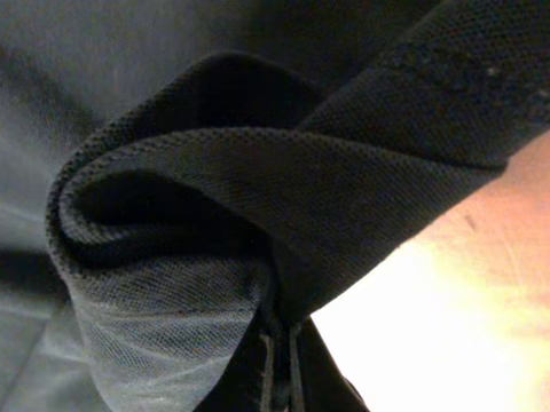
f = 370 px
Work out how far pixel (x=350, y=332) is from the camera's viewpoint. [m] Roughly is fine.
0.15 m
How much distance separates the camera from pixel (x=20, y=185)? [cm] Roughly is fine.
17 cm
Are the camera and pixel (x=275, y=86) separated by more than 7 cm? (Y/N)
Y
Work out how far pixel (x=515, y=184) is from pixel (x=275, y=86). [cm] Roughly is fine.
8 cm
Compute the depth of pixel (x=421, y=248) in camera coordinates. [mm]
127 mm
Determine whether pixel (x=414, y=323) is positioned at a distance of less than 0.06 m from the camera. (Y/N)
N
